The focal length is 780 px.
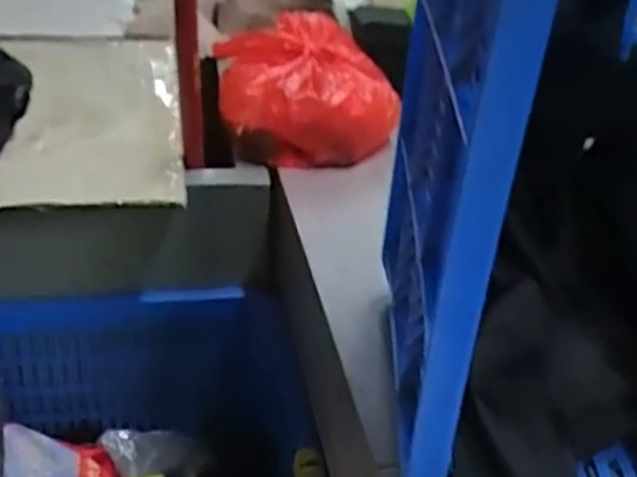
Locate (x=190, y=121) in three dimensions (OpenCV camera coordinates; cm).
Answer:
(-13.8, -12.6, 83.3)

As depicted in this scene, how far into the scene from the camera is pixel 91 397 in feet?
2.926

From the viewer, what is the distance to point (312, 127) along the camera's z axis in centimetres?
80.7

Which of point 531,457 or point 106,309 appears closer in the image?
point 531,457

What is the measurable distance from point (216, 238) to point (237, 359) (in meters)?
0.172

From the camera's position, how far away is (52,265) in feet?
2.589

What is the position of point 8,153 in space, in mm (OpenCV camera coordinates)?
(-307, -85, 764)

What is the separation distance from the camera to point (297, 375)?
94.0 cm

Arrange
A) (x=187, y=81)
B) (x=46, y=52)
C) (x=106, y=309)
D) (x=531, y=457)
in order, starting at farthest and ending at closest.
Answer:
(x=46, y=52)
(x=106, y=309)
(x=187, y=81)
(x=531, y=457)

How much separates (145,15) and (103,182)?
501 mm

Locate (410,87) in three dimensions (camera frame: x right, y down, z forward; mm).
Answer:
(65, -107, 543)

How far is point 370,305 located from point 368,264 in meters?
0.039

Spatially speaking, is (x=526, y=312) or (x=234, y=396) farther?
(x=234, y=396)

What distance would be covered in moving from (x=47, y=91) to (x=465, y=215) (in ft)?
2.704

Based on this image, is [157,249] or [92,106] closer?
[157,249]

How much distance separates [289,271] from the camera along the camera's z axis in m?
0.876

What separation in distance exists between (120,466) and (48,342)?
0.164m

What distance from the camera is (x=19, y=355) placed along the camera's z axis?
848 mm

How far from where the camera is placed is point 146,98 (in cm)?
89.2

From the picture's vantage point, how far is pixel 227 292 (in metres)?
0.875

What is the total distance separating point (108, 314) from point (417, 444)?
0.570 m

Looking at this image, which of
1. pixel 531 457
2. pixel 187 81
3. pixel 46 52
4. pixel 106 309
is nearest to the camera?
pixel 531 457

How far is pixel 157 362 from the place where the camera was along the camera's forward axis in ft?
2.950
